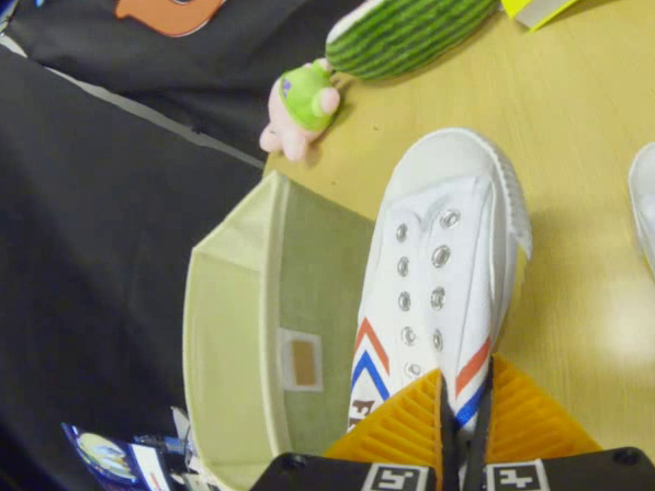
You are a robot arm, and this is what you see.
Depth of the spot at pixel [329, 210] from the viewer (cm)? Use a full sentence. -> In camera coordinates, the spot at pixel [329, 210] has a depth of 28.1 cm.
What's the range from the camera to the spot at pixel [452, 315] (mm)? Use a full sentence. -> The camera is separated from the spot at pixel [452, 315] by 120 mm.
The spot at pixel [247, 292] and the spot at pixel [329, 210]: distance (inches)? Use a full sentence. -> The distance separating the spot at pixel [247, 292] and the spot at pixel [329, 210] is roughly 7.6 in.
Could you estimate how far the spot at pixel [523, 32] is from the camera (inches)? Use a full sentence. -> The range from the camera to the spot at pixel [523, 32] is 11.8 in.
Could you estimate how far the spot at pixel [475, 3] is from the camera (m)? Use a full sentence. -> The distance between the lens and the spot at pixel [475, 3] is 0.337 m.
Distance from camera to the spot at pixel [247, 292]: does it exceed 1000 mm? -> No
